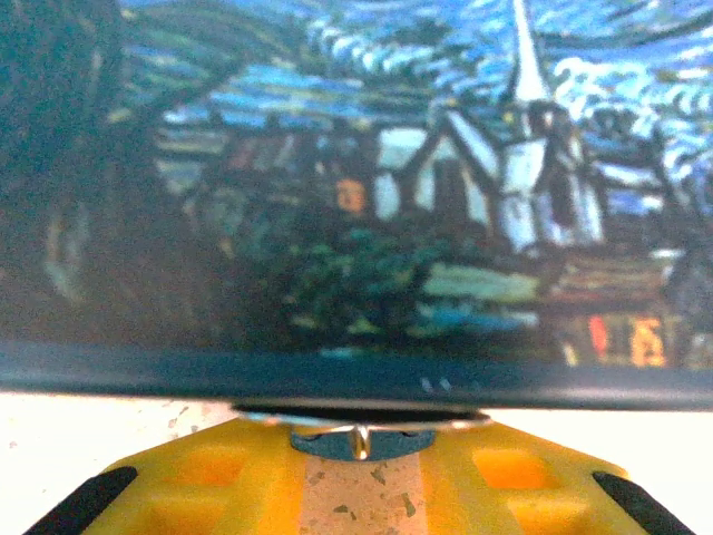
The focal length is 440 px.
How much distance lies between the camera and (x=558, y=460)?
6.6 centimetres

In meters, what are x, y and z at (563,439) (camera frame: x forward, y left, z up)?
(0.101, -0.048, -0.040)

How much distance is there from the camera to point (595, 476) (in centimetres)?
6.1

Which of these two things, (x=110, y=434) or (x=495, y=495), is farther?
(x=110, y=434)

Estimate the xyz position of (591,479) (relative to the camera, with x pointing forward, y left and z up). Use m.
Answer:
(0.060, -0.033, -0.030)

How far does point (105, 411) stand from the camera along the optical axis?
0.09m

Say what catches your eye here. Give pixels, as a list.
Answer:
- padlock (359, 443)

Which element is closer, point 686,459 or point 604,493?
point 604,493

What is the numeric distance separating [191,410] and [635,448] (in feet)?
0.34

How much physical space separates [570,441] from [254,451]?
0.07 m

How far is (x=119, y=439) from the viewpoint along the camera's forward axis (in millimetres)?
92

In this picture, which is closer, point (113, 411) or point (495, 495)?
point (495, 495)

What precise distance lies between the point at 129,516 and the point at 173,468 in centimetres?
1.1

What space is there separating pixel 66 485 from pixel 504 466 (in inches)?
3.53

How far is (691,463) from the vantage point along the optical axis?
0.10m

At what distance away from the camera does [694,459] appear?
4.01 inches

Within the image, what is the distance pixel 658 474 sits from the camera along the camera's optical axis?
0.10 m

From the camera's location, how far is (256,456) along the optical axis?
67 millimetres
